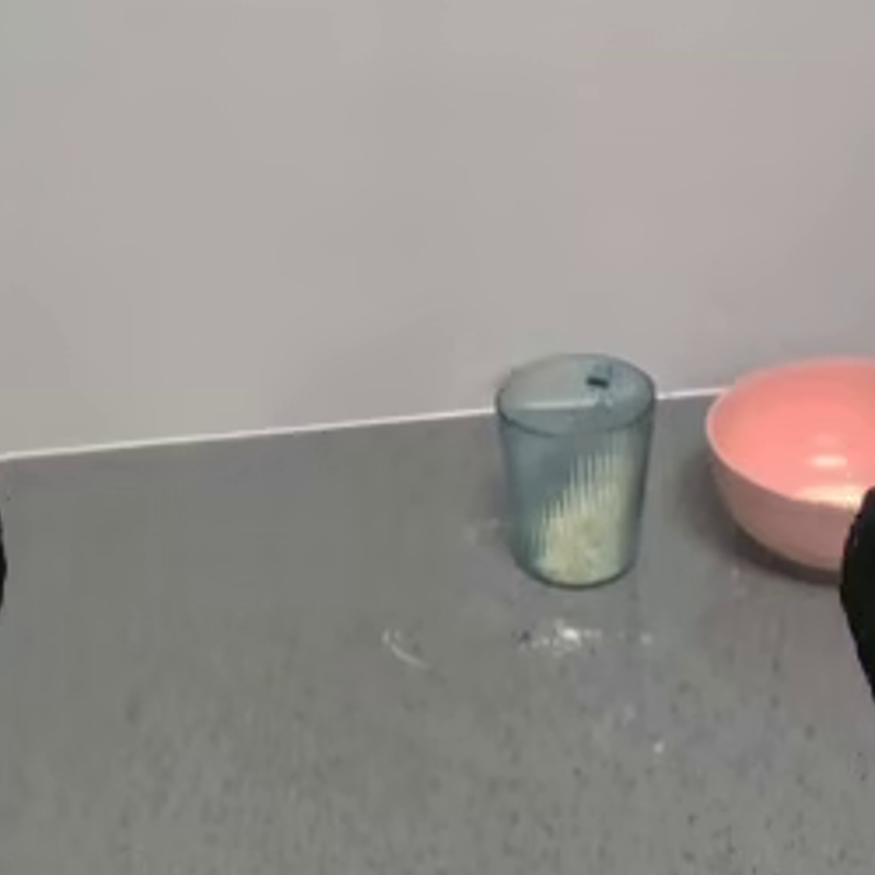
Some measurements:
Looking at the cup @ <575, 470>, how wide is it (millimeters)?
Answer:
74 mm.
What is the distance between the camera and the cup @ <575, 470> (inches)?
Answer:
23.4 in.
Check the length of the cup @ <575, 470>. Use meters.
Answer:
0.131 m.
